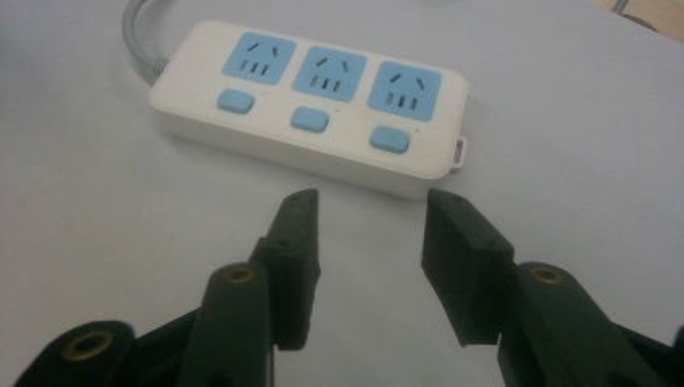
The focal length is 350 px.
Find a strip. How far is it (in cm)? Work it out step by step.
Position in the image: (312, 105)
Endpoints: (297, 167), (328, 43)
Size in pixels = √((328 − 297)² + (167 − 43)²) = 128 px
True size ≈ 7.4 cm
Distance from the camera = focal length × true size / size in pixels = 350 × 7.4 / 128 = 20.2 cm
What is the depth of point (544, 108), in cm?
21.7
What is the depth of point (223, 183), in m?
0.20
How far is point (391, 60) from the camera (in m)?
0.20
